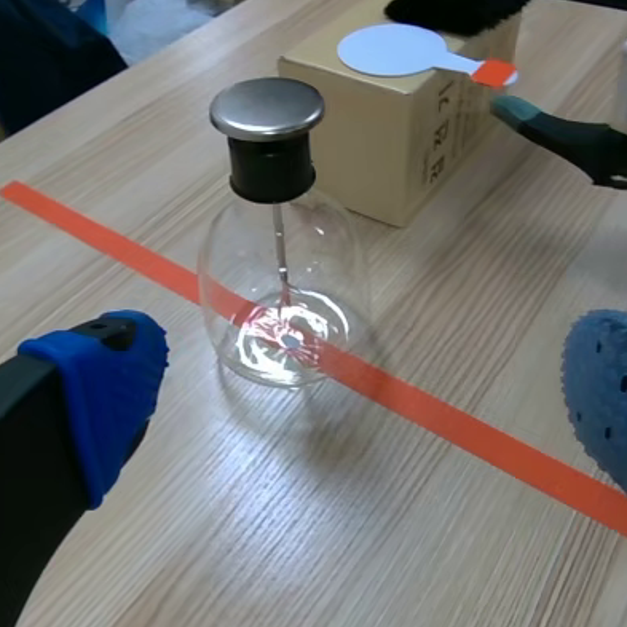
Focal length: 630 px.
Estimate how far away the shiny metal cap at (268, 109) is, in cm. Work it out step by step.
Actual span ≈ 4.7 cm
Opposite edges: (211, 109), (323, 109)
Span in pixels = 323 − 211 = 112 px
Distance from the camera = focal length × actual span / span in pixels = 630 × 4.7 / 112 = 26.4 cm
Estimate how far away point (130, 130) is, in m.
0.545
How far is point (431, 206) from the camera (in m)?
0.452
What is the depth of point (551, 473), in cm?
31.0
